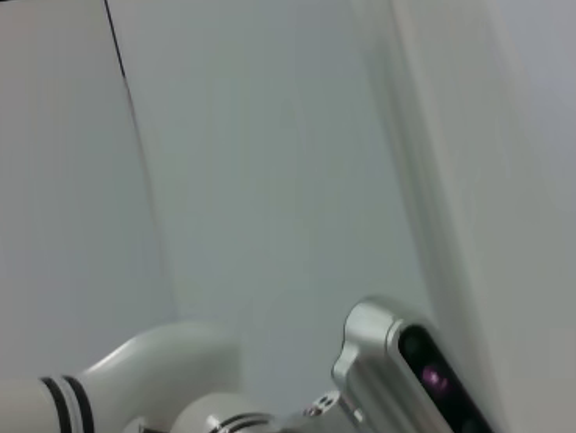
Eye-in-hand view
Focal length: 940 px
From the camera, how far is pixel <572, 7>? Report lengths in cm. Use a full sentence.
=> Along the camera's viewing axis, pixel <572, 7> is 79.9 cm out.
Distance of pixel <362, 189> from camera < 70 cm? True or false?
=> False
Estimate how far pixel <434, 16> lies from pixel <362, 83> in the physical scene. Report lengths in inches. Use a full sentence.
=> The actual distance between pixel <362, 83> and pixel <434, 16> is close to 10.1 in.
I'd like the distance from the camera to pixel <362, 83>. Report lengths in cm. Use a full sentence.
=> Pixel <362, 83> is at a depth of 138.3 cm.
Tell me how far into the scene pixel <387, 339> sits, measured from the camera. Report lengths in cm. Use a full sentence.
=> Pixel <387, 339> is at a depth of 43.5 cm.
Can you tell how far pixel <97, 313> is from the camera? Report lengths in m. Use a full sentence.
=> Measured from the camera, pixel <97, 313> is 1.402 m away.
